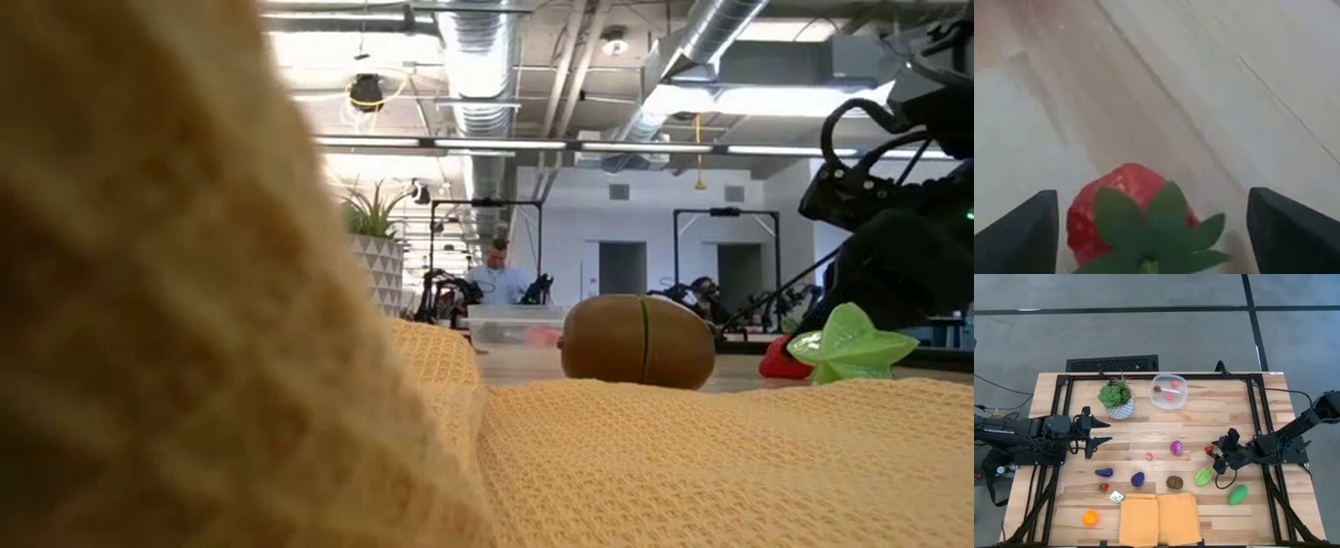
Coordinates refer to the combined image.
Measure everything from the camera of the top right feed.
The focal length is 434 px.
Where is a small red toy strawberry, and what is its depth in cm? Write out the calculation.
Location: (1119, 215)
Endpoints: (1068, 225), (1207, 269)
Size in pixels = sqrt((1207 - 1068)^2 + (269 - 225)^2) = 146 px
Actual size ≈ 3.7 cm
Depth = focal length * actual size / size in pixels = 434 * 3.7 / 146 = 11.0 cm
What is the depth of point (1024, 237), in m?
0.078
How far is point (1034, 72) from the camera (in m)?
0.154
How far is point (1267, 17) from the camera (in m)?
0.163
